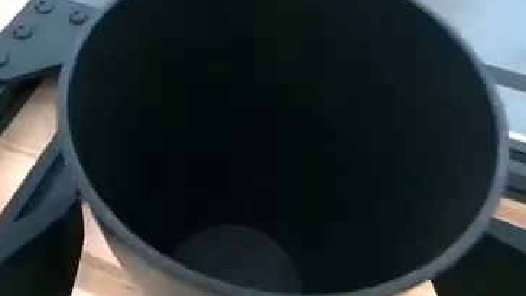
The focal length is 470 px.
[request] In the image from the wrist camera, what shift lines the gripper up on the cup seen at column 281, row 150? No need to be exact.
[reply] 1 centimeter right, 0 centimeters up
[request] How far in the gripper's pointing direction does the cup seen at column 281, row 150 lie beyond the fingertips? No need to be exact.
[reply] 4 centimeters
